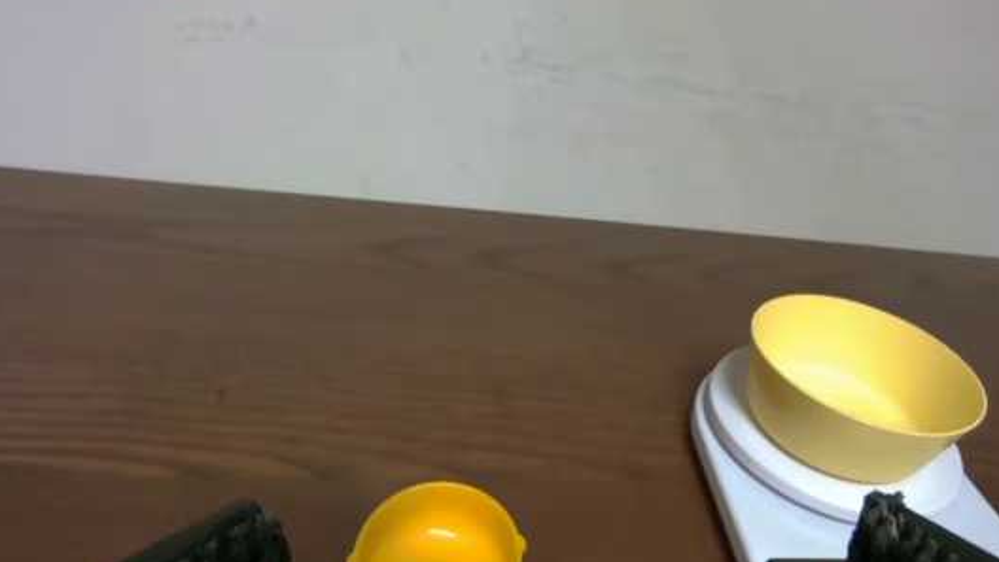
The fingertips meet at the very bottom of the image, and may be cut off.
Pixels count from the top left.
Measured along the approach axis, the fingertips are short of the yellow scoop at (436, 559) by 12 centimetres.
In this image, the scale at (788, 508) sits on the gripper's right.
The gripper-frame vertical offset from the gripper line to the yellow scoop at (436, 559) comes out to 13 centimetres down.
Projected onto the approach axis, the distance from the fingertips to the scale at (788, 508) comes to 16 centimetres.
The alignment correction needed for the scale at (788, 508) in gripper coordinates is 10 centimetres right and 14 centimetres down.
